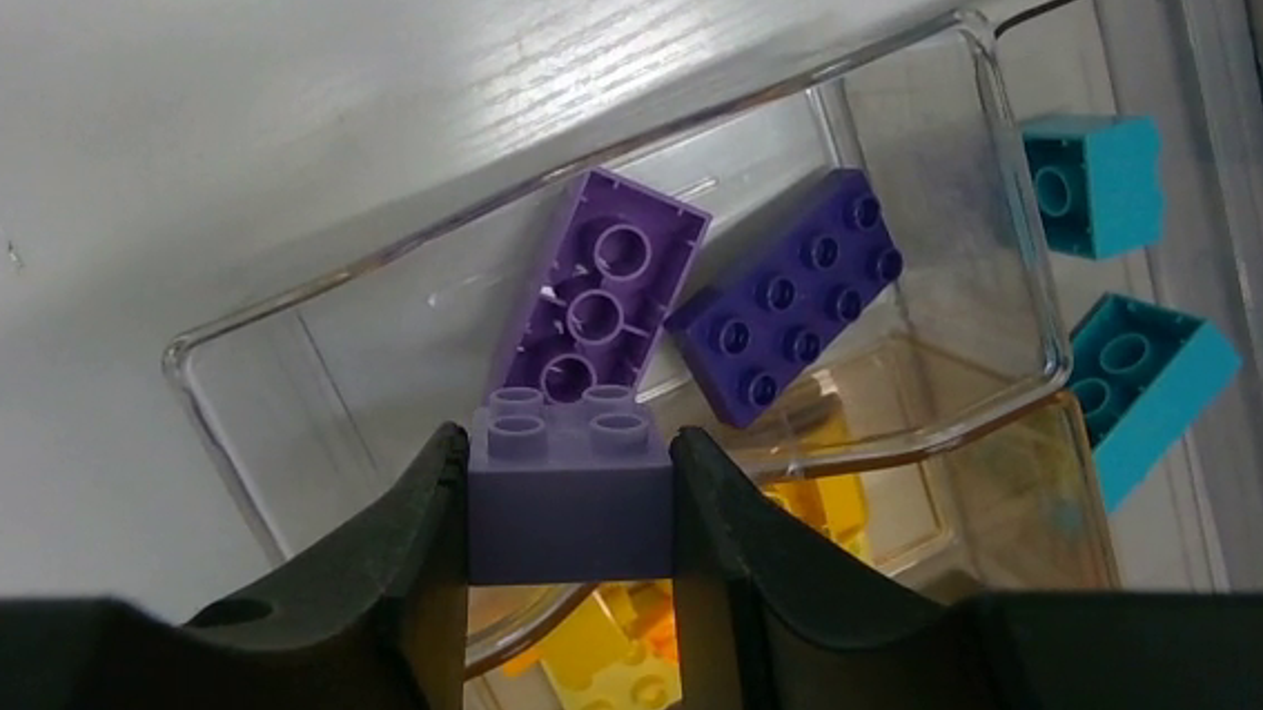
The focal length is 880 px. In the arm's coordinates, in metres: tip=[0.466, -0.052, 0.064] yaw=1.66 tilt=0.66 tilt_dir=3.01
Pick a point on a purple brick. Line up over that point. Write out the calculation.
Purple brick: pixel (756, 326)
Going straight down, the gripper lands at: (573, 446)
Offset right in the image ≈ 0.051 m
Offset up in the image ≈ 0.007 m
Image right, in the arm's axes = (cos(yaw), sin(yaw)) = (cos(1.66), sin(1.66)) = (-0.089, 0.996)
Image up, in the arm's axes = (-sin(yaw), cos(yaw)) = (-0.996, -0.089)
Move = offset right · image right + offset up · image up = 0.051 · (-0.089, 0.996) + 0.007 · (-0.996, -0.089) = (-0.012, 0.050) m
Target = tip + move = (0.466, -0.052) + (-0.012, 0.050) = (0.454, -0.002) m
Length of the move = √((-0.012)² + 0.050²) = 0.051 m
Lined up already (within 0.02 m)? 0.051 ≥ 0.02, so no
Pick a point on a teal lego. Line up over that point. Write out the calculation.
Teal lego: pixel (1150, 363)
Going straight down, the gripper lands at: (573, 446)
Offset right in the image ≈ 0.159 m
Offset up in the image ≈ -0.007 m, ignoring height (the point only appears above the landing spot because of the viewpoint)
Image right, in the arm's axes = (cos(yaw), sin(yaw)) = (cos(1.66), sin(1.66)) = (-0.089, 0.996)
Image up, in the arm's axes = (-sin(yaw), cos(yaw)) = (-0.996, -0.089)
Move = offset right · image right + offset up · image up = 0.159 · (-0.089, 0.996) + (-0.007) · (-0.996, -0.089) = (-0.007, 0.159) m
Target = tip + move = (0.466, -0.052) + (-0.007, 0.159) = (0.459, 0.107) m
Length of the move = √((-0.007)² + 0.159²) = 0.159 m
Lined up already (within 0.02 m)? 0.159 ≥ 0.02, so no
